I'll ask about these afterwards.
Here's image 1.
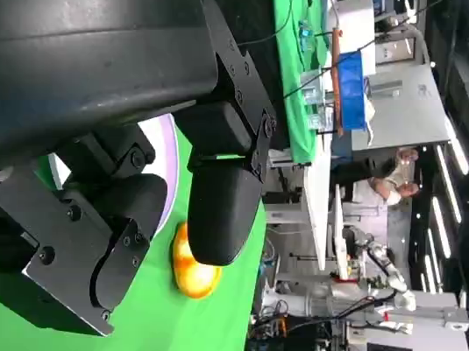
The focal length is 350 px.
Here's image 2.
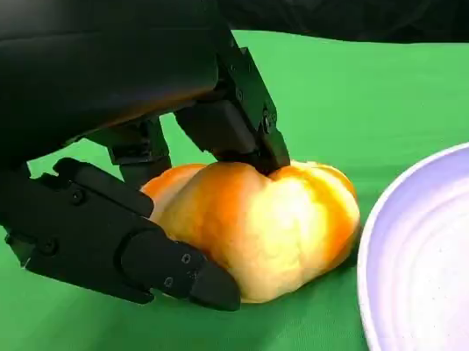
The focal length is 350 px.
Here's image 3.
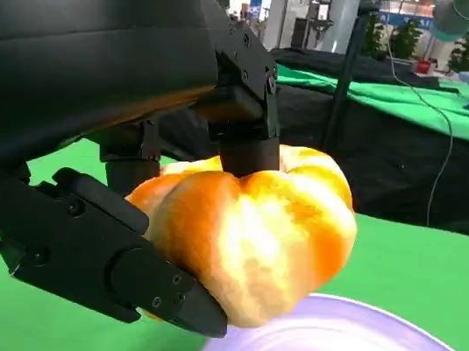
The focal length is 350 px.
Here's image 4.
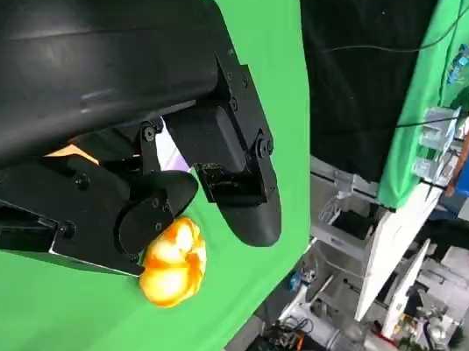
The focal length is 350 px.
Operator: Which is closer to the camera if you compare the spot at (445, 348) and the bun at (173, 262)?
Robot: The bun at (173, 262)
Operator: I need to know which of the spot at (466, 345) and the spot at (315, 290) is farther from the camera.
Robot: The spot at (466, 345)
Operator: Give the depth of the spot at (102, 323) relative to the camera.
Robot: 0.38 m
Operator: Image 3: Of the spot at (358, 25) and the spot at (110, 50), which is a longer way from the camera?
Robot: The spot at (358, 25)
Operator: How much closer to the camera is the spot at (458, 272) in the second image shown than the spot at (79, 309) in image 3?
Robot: 0.11 m
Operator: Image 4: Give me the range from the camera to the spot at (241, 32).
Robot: 0.39 m
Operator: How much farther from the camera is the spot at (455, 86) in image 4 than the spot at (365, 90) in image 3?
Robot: 0.12 m
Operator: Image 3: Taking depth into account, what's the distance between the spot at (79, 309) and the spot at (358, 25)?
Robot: 0.63 m
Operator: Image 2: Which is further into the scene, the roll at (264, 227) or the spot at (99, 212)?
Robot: The roll at (264, 227)
